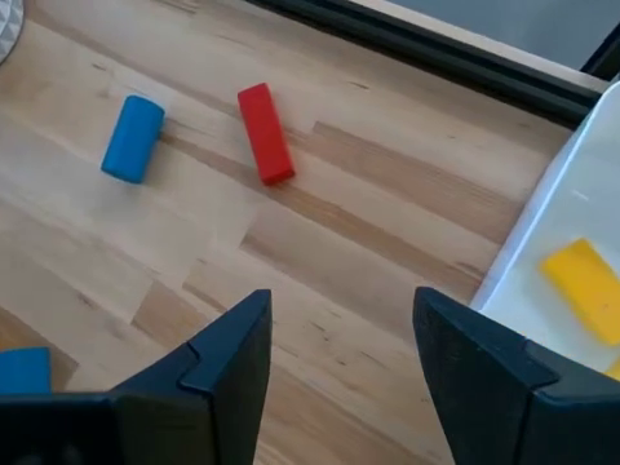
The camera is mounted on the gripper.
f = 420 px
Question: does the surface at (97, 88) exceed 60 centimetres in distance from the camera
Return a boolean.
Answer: false

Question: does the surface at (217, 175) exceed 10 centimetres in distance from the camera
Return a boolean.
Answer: true

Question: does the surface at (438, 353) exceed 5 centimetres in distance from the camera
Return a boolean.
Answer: true

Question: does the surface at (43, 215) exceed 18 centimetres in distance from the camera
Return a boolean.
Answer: true

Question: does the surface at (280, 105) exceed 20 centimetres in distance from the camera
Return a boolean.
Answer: true

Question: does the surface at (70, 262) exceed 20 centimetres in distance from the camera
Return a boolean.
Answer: true

